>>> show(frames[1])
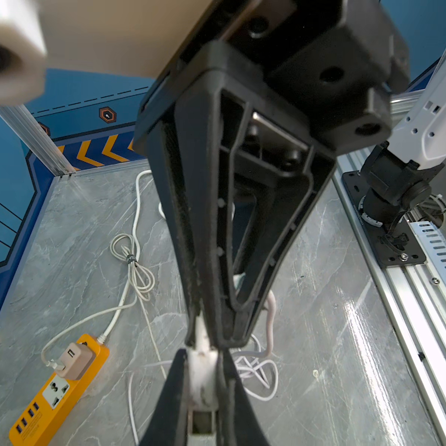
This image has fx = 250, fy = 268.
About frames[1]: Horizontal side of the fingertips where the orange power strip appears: left
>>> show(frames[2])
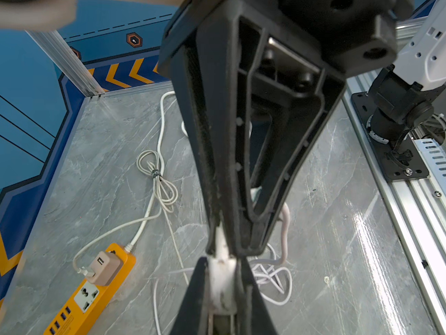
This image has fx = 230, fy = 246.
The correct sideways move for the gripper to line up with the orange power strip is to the left.
